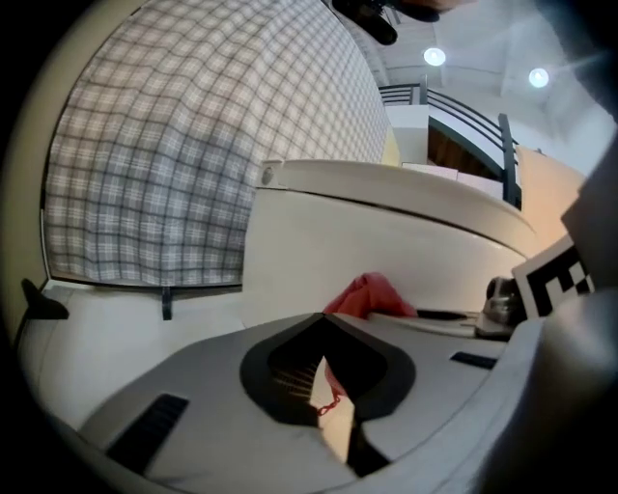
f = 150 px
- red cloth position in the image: x=372, y=294
